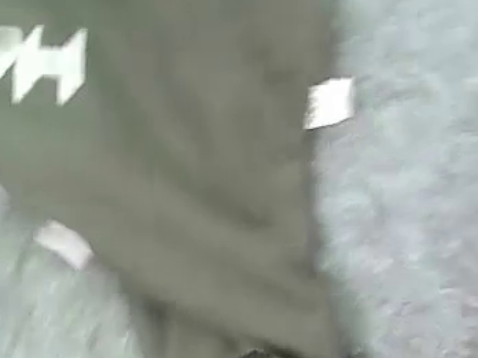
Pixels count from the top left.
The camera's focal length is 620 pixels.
Prompt: How far off is the white tag at (327, 103) from whoever took this picture (inches)?
Response: Approximately 9.5 in

Prompt: Hey, how wide's the white tag at (327, 103) (inches)?
Response: Approximately 0.7 in

